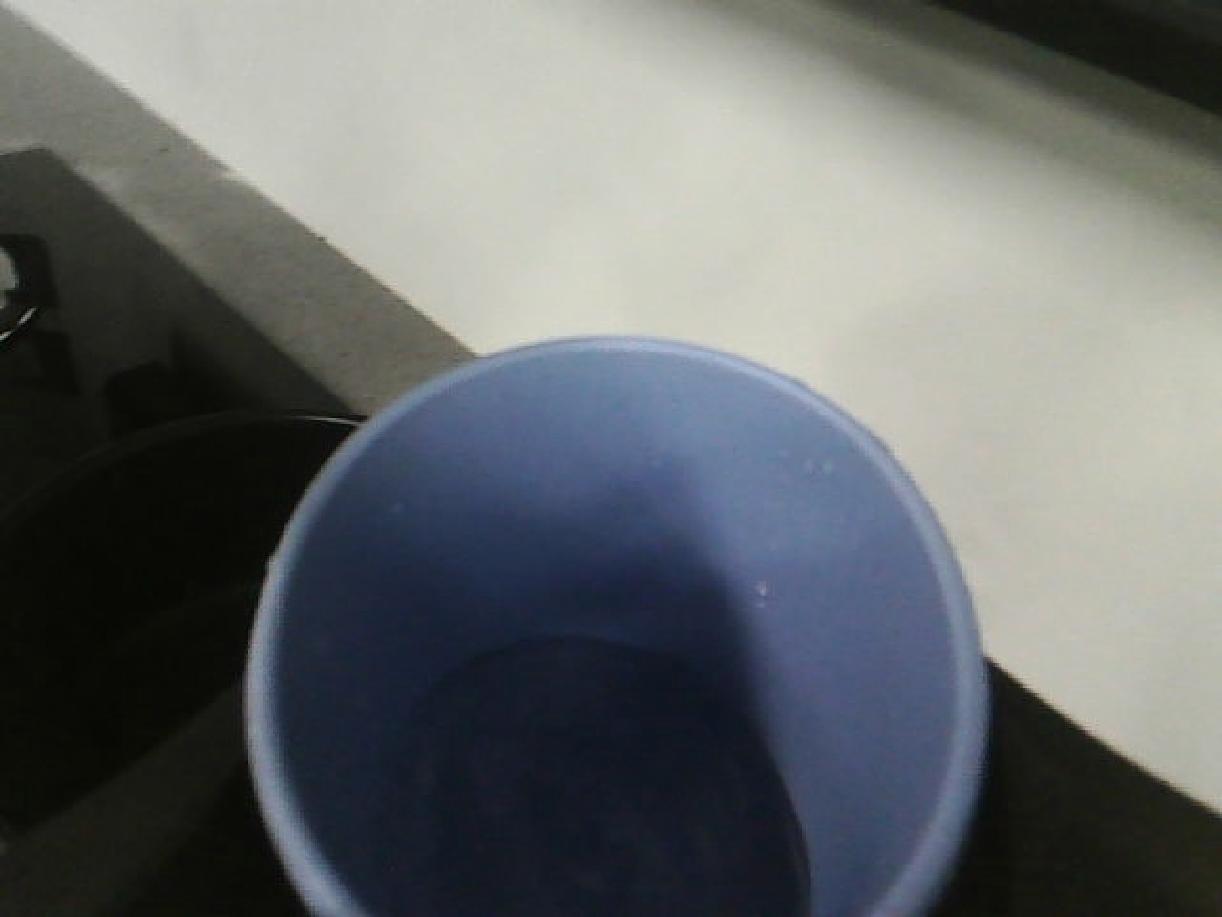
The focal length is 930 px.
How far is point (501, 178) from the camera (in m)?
0.510
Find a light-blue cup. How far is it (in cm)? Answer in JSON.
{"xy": [631, 497], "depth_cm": 13.4}
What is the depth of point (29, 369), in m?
0.516
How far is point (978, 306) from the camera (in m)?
0.360
